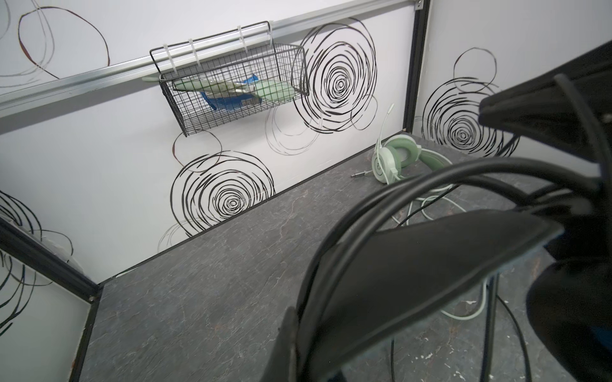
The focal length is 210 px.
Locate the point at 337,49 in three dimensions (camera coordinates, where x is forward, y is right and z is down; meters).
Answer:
(0.638, 0.099, -0.404)

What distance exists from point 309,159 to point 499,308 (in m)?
0.594

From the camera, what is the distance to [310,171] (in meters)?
0.795

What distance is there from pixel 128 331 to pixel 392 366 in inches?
21.26

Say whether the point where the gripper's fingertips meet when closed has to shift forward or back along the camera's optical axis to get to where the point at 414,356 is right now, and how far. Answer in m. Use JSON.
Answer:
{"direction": "forward", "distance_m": 0.249}

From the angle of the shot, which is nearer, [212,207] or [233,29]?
[233,29]

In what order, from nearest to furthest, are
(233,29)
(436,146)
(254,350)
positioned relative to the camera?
(254,350) → (233,29) → (436,146)

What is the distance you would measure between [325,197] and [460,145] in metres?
0.530

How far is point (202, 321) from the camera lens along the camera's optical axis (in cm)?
45.0

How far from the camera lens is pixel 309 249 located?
0.533 metres

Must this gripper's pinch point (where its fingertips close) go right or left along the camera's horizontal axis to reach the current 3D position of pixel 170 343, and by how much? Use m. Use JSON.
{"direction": "left", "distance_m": 0.268}

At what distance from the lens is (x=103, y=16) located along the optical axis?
39.9 cm

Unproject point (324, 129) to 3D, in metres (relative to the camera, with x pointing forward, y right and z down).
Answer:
(0.744, 0.072, -0.212)

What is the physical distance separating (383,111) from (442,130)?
224 millimetres

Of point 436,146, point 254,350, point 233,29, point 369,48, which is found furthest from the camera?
point 436,146

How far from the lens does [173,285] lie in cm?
53.3

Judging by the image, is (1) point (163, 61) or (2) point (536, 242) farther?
(1) point (163, 61)

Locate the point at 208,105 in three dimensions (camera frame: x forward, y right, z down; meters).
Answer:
(0.497, -0.221, -0.193)

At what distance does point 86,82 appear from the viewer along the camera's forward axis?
405mm

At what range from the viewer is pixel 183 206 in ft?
2.103

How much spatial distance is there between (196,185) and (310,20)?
0.523 meters

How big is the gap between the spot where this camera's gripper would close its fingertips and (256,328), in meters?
0.391

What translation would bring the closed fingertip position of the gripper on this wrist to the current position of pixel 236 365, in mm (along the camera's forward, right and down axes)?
(286, -120, 234)

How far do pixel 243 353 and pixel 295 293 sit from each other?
0.446ft

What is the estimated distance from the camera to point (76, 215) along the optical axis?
530 millimetres

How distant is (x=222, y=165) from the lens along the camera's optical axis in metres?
0.641

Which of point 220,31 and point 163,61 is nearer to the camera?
point 163,61
